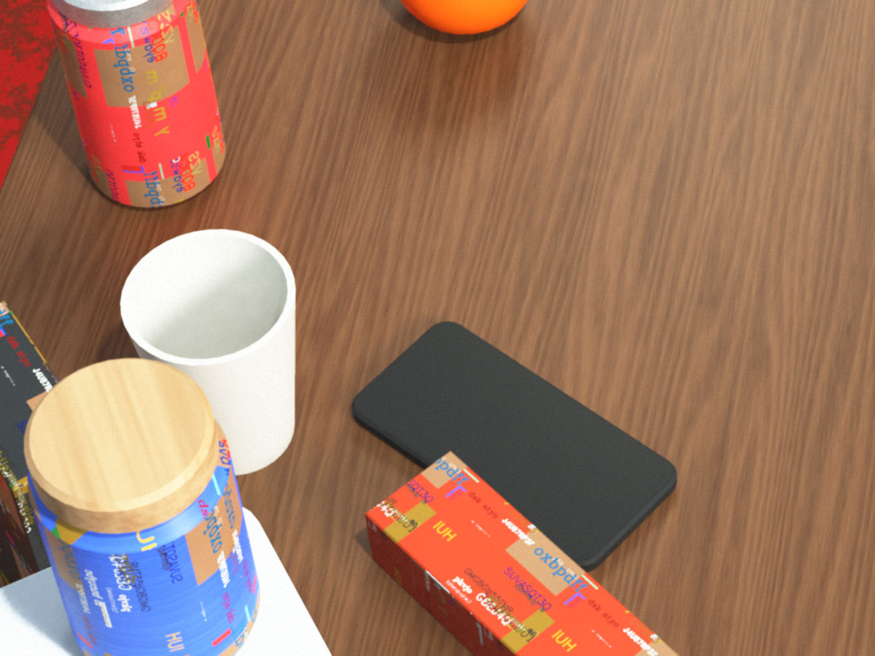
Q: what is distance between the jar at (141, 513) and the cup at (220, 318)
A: 1.5 feet
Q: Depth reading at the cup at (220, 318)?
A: 4.1 feet
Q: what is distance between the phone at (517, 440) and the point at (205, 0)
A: 1.1 feet
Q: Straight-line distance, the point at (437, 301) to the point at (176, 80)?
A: 0.5 feet
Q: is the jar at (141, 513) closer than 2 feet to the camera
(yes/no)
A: no
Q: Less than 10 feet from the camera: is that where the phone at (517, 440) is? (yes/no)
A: yes
